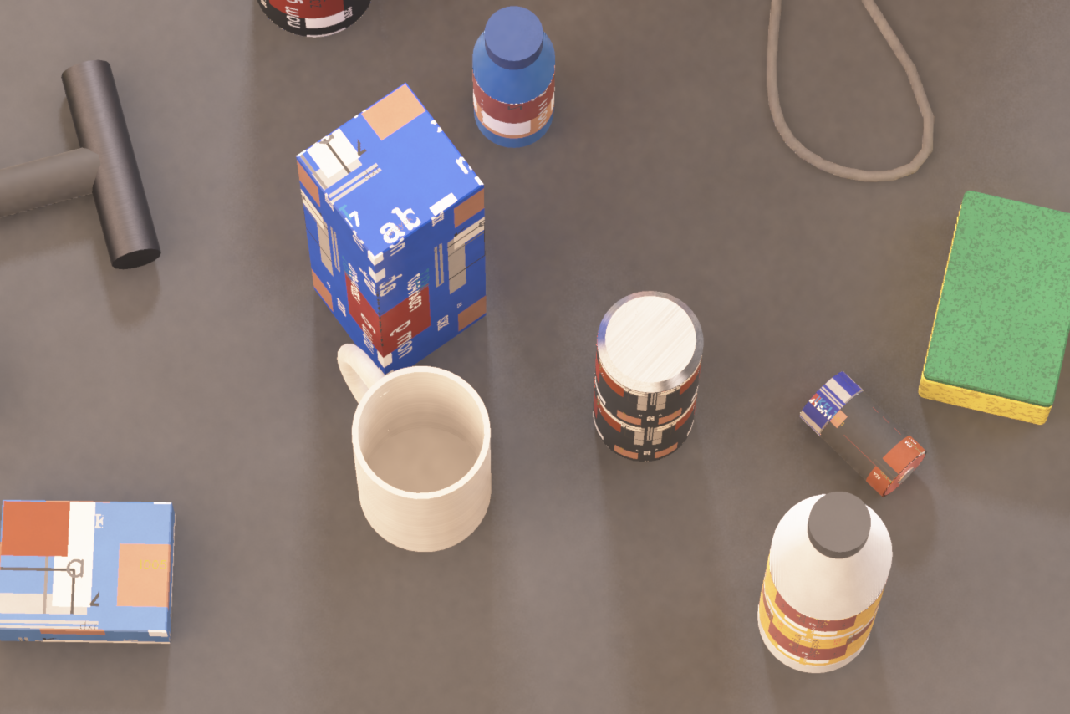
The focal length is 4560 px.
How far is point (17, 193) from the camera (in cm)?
240.2
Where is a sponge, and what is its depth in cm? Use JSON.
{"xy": [1001, 310], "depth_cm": 237.0}
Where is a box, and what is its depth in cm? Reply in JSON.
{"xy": [86, 571], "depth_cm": 233.9}
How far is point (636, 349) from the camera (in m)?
2.262
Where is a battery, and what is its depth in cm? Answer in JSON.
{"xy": [863, 434], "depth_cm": 235.6}
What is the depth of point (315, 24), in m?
2.431
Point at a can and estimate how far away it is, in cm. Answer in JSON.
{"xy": [647, 375], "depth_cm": 225.8}
